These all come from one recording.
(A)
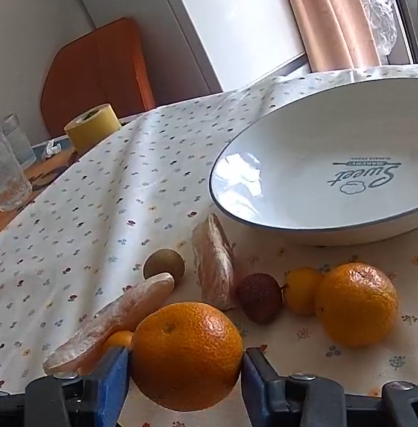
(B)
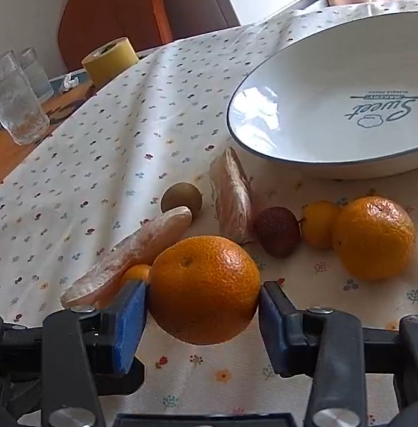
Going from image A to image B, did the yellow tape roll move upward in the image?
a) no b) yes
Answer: b)
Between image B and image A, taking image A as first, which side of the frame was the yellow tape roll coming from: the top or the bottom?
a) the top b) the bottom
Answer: b)
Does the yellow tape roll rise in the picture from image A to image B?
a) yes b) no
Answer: a)
